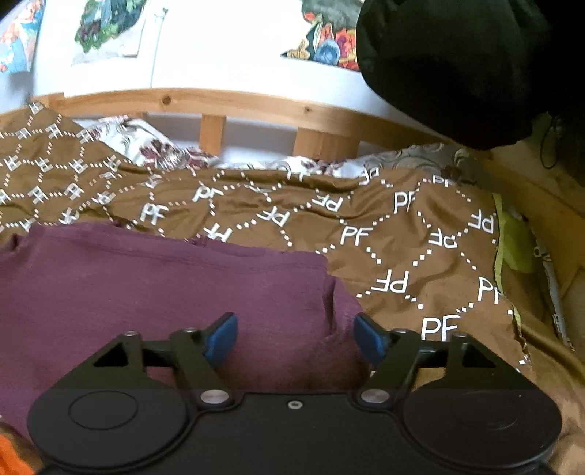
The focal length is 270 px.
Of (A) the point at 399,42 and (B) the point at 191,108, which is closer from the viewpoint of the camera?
(A) the point at 399,42

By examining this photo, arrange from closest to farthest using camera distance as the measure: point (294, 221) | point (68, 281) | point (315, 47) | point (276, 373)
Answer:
point (276, 373)
point (68, 281)
point (294, 221)
point (315, 47)

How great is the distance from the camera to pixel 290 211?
0.326 m

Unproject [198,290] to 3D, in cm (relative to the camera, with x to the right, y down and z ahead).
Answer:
(-8.4, 3.3, 22.4)

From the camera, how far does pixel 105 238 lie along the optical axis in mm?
253

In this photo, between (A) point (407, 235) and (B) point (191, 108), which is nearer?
(A) point (407, 235)

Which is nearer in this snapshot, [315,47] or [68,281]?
[68,281]

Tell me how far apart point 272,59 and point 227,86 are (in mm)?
110

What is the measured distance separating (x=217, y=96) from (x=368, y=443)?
0.545m

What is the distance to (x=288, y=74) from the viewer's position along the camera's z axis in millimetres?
469

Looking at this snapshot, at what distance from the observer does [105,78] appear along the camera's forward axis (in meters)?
0.451

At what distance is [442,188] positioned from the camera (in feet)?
0.927

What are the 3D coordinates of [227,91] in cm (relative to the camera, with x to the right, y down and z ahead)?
(-12.9, -30.4, 44.1)

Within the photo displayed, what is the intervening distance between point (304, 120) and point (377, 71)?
23.3cm

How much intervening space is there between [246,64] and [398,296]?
521 millimetres

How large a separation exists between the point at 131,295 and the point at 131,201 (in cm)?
17.1

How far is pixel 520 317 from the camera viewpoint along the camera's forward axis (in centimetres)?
18.1

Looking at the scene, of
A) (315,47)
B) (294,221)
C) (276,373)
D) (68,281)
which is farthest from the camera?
(315,47)

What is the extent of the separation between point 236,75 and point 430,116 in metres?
0.410

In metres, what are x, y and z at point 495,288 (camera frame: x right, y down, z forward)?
(0.180, 0.033, 0.198)

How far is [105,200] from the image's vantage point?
1.012 ft

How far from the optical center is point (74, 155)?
1.172ft

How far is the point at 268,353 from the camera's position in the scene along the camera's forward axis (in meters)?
0.189
